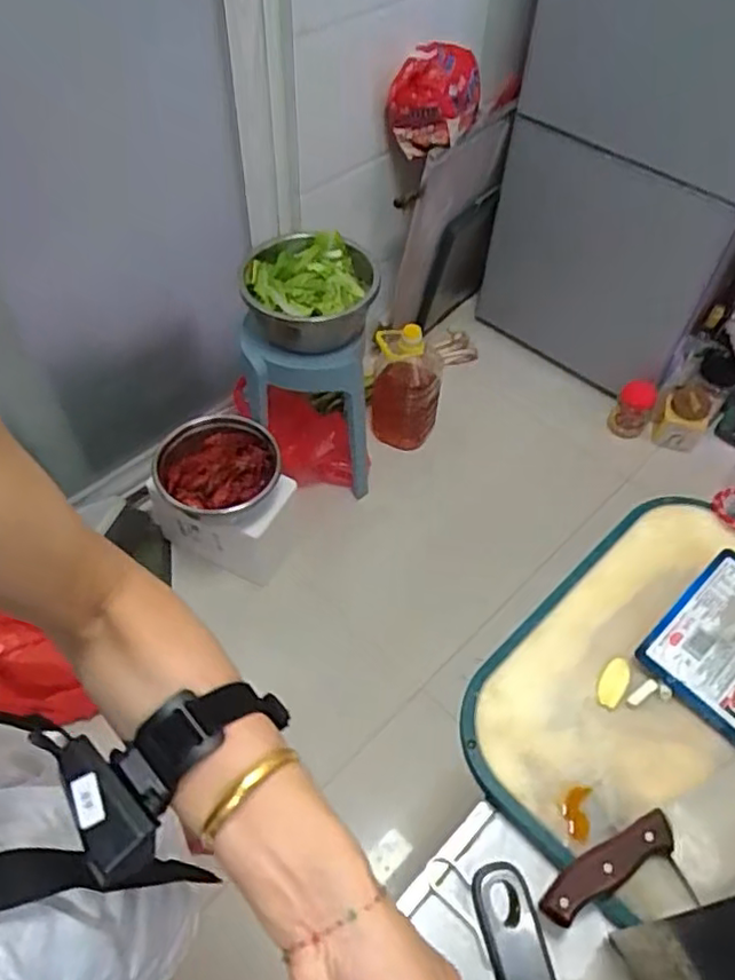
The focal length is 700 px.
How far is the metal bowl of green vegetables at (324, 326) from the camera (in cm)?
134.9
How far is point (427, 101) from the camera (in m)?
1.326
